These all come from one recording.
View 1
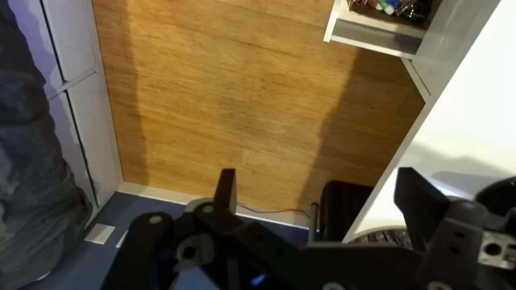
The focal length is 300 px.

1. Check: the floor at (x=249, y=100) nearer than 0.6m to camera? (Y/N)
N
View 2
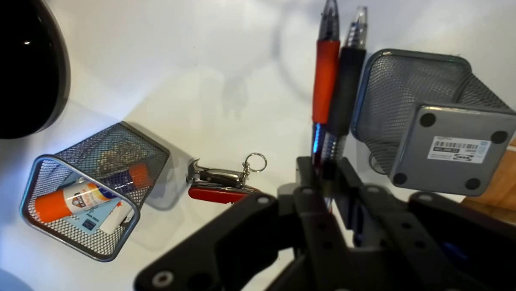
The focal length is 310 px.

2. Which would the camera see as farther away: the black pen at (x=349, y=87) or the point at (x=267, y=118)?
the point at (x=267, y=118)
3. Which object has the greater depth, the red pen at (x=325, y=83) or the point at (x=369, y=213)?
the red pen at (x=325, y=83)
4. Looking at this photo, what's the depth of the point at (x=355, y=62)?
0.14m
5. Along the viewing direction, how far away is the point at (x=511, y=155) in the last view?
1.11m
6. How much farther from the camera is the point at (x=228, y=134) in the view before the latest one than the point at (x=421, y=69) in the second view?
1.34m
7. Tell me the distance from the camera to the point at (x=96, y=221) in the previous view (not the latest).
1.81m
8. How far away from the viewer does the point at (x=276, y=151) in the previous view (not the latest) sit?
1.64m
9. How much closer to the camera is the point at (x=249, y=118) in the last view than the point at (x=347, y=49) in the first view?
0.90m
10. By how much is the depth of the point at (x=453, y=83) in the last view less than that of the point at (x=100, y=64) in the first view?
1.23m
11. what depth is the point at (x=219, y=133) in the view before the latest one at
1.64m
